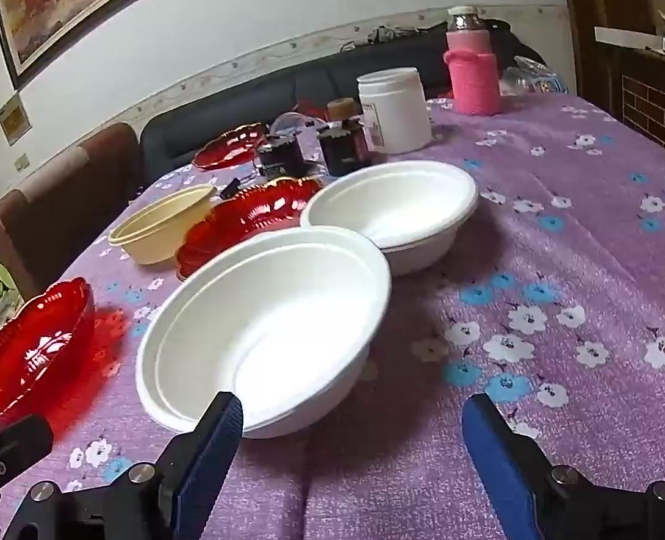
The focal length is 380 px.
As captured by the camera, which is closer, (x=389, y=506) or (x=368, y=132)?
(x=389, y=506)

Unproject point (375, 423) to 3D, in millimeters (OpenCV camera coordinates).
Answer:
(21, 77, 177)

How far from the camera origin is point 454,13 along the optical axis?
0.455 meters

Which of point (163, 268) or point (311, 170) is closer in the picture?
point (163, 268)

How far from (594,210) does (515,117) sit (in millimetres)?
301

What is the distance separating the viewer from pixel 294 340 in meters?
0.239

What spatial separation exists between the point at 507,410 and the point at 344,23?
5.704 ft

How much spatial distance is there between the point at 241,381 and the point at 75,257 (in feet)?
4.877

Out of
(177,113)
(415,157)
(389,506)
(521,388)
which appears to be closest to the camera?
(389,506)

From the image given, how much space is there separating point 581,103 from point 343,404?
0.632m

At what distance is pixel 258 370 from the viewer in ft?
0.747

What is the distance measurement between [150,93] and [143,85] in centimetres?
6.8

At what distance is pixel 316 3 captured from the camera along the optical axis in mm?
1381

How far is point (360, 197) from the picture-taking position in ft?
1.050

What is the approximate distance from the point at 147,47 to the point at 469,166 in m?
1.866

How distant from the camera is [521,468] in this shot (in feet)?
0.222

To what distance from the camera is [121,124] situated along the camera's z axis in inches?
66.38

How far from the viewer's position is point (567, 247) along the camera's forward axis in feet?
0.700

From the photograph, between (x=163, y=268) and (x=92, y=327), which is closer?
(x=92, y=327)

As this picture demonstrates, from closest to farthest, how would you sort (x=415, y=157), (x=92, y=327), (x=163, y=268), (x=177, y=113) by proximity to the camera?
(x=92, y=327) < (x=163, y=268) < (x=415, y=157) < (x=177, y=113)

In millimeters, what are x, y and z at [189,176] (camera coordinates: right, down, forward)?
(-284, -189, 693)

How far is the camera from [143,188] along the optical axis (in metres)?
1.616

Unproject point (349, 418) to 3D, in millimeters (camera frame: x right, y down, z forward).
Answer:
(9, 77, 184)
